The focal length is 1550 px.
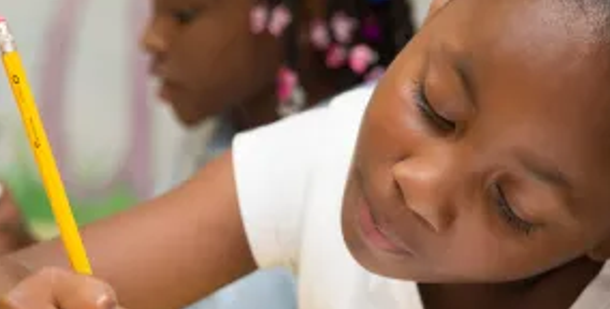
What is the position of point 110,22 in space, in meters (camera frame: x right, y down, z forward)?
(-0.25, -0.17, 1.99)

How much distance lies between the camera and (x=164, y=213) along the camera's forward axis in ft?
2.86

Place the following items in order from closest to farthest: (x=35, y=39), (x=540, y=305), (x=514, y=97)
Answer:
(x=514, y=97)
(x=540, y=305)
(x=35, y=39)

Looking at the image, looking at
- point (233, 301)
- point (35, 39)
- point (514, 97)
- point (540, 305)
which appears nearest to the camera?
point (514, 97)

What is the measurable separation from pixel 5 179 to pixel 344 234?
1207mm

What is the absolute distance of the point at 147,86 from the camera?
2.00 meters

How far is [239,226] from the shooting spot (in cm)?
89

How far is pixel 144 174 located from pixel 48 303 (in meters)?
1.36

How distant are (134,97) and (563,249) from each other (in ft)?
4.19

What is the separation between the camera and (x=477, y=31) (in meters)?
0.74

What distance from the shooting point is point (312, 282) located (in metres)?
0.88

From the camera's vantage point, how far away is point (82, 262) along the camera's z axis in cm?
71

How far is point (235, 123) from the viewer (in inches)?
56.7

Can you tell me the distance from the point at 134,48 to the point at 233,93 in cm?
64

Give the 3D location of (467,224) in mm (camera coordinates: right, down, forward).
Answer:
(76, 33, 733)

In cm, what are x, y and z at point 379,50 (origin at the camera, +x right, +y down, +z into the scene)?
(6, -9, 136)

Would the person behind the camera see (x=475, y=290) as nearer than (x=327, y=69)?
Yes

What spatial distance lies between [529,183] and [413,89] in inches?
3.1

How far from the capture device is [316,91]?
1.37 metres

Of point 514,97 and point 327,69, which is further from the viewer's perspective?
point 327,69

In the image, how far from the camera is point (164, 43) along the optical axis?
140 centimetres

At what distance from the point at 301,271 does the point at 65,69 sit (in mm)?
1127

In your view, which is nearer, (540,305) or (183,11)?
(540,305)
